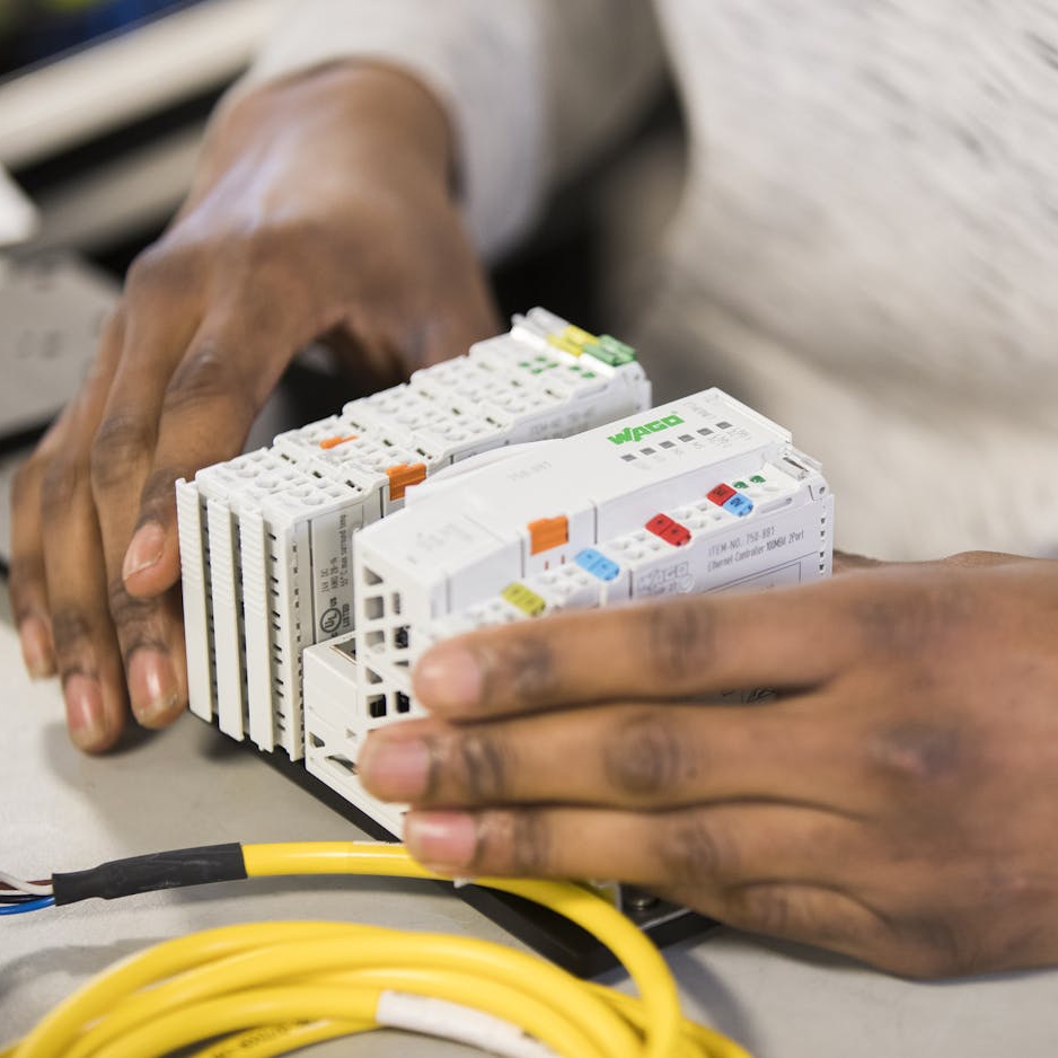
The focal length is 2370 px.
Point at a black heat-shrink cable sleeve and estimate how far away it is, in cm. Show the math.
Location: (150, 874)
Edge pixels: (51, 888), (244, 857)
Apparent size = sqrt((244 - 51)**2 + (888 - 857)**2) = 195 px
True size ~ 3.3 cm
Depth = focal length * true size / apparent size = 2370 * 3.3 / 195 = 40.1 cm
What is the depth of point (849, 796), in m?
0.373
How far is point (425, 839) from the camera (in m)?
0.371
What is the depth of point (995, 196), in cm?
53.5
